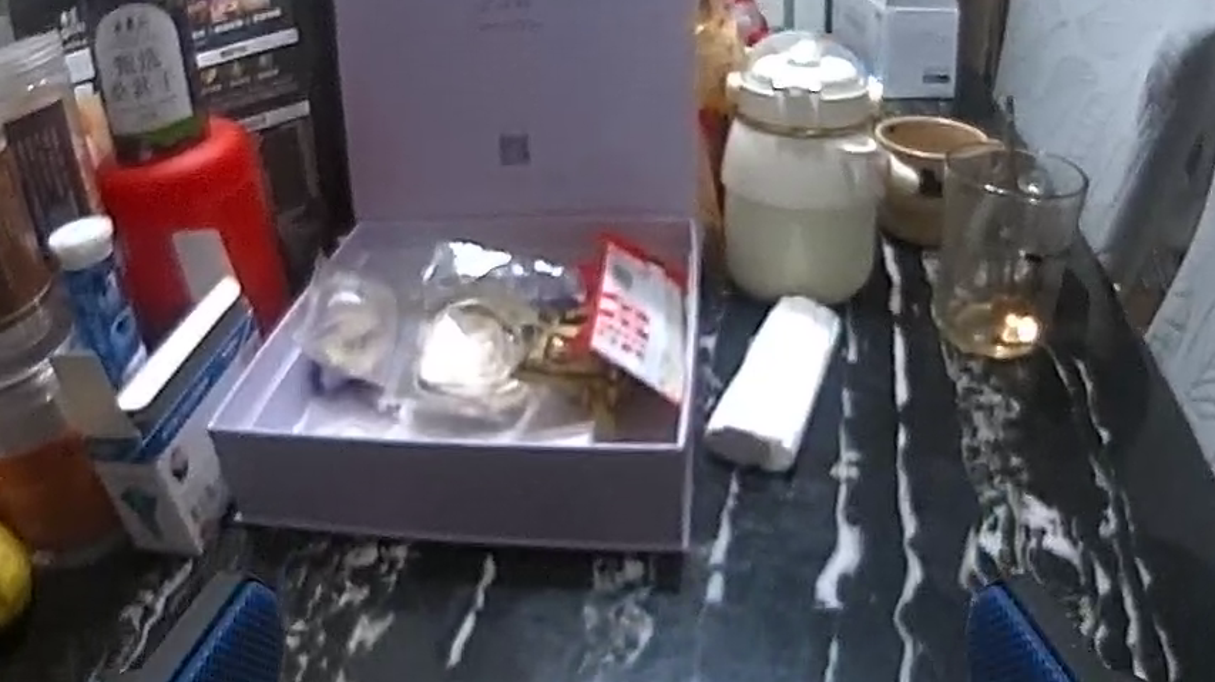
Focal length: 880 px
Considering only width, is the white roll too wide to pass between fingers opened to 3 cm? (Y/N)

Y

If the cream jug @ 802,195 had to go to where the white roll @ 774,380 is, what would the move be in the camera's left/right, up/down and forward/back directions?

2.5 cm left, 10.3 cm down, 4.3 cm back

